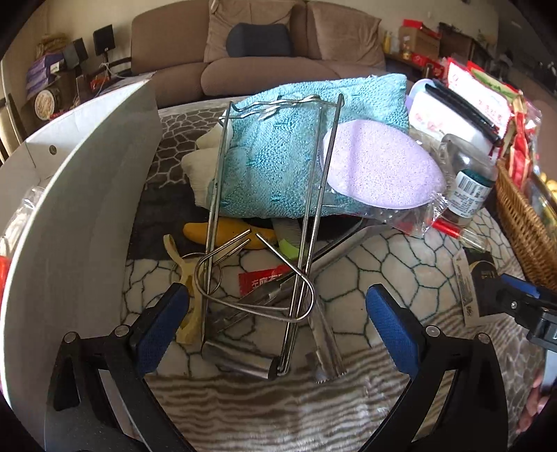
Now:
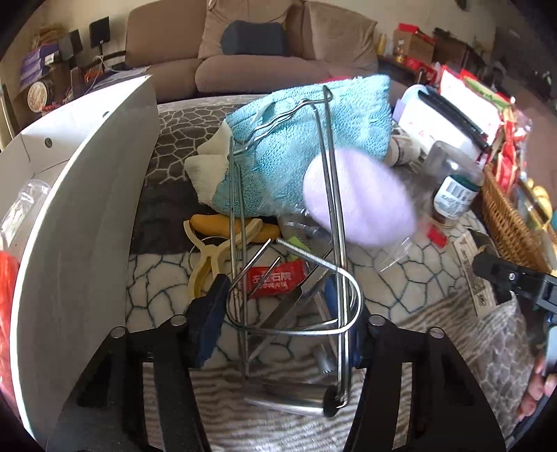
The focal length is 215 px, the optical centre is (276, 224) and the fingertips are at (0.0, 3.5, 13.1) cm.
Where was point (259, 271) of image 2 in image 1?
[257, 276]
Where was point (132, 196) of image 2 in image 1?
[131, 201]
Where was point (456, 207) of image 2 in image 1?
[470, 204]
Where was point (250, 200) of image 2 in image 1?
[243, 200]
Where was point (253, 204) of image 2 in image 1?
[247, 205]
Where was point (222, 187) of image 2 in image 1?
[213, 186]
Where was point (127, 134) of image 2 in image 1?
[124, 139]
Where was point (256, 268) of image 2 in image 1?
[251, 274]
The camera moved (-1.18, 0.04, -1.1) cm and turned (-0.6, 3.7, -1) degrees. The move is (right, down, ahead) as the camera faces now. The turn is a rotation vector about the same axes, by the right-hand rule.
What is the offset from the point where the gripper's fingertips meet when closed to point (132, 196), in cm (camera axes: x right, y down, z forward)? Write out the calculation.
Same point in image 1: (131, 201)
Lens distortion: too large to triangulate
Depth ≈ 17.5 cm
Right of the camera ≈ -14.1 cm
Down from the camera ≈ -2.7 cm
From the fingertips = (right, down, depth) - fingertips = (-14.1, -2.7, 17.5) - (0.0, 3.5, 13.1) = (-14.1, -6.2, 4.4) cm
Between the fingers? no
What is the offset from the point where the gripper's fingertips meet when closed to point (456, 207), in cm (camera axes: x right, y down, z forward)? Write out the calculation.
Same point in image 1: (470, 204)
Lens distortion: too large to triangulate
Depth ≈ 18.5 cm
Right of the camera ≈ 21.0 cm
Down from the camera ≈ -2.0 cm
From the fingertips = (right, down, depth) - fingertips = (21.0, -2.0, 18.5) - (0.0, 3.5, 13.1) = (21.0, -5.5, 5.4) cm
Between the fingers? no
